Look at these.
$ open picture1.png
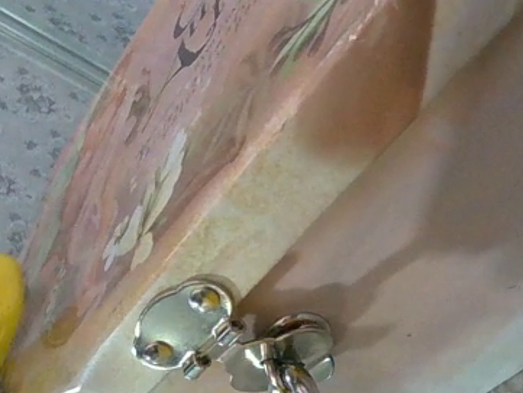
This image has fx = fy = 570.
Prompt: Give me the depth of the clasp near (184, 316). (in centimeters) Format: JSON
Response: {"answer_cm": 8.7}

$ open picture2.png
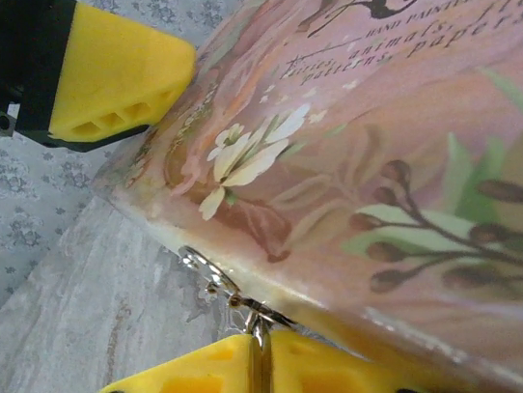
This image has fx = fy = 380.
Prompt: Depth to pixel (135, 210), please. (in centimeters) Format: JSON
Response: {"answer_cm": 12.7}

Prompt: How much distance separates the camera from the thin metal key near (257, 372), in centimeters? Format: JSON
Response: {"answer_cm": 8.3}

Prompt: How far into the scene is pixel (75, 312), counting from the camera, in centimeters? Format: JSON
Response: {"answer_cm": 32.6}

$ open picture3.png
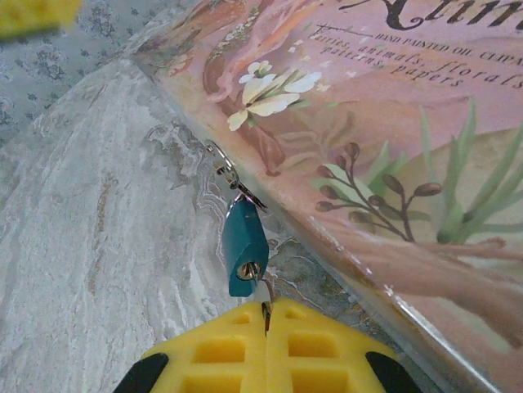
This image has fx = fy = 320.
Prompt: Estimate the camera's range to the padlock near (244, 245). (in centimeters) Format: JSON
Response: {"answer_cm": 9.7}

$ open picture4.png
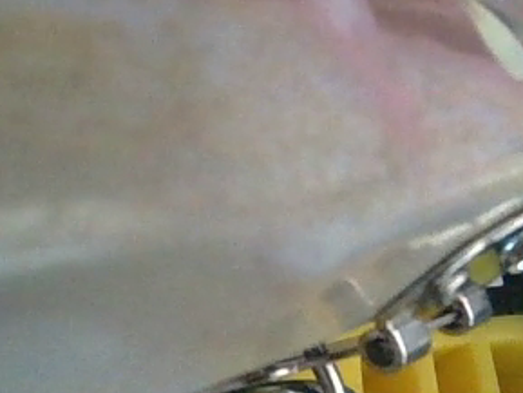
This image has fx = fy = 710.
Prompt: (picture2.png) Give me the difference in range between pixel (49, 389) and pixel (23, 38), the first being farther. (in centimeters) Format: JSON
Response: {"answer_cm": 13.4}

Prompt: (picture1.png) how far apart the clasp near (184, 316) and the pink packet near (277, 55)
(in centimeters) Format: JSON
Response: {"answer_cm": 4.1}

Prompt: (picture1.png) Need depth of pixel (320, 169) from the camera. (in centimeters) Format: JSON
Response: {"answer_cm": 7.3}

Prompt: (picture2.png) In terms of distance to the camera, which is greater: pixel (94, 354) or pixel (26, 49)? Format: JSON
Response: {"answer": "pixel (94, 354)"}

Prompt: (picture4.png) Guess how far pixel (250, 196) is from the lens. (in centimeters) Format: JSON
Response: {"answer_cm": 4.9}

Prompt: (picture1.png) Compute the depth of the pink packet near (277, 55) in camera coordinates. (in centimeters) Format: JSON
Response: {"answer_cm": 8.1}

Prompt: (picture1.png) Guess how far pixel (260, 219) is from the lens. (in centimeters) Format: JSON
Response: {"answer_cm": 7.8}

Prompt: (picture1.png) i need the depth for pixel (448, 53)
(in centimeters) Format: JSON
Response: {"answer_cm": 6.4}

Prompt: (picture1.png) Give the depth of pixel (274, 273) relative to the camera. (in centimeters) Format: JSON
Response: {"answer_cm": 9.0}

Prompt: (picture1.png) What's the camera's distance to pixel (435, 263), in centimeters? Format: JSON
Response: {"answer_cm": 9.4}

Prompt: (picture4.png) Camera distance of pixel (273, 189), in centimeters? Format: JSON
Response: {"answer_cm": 5.1}

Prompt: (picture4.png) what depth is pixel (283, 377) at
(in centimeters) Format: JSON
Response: {"answer_cm": 6.9}

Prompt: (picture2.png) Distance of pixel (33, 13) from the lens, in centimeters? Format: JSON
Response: {"answer_cm": 13.8}

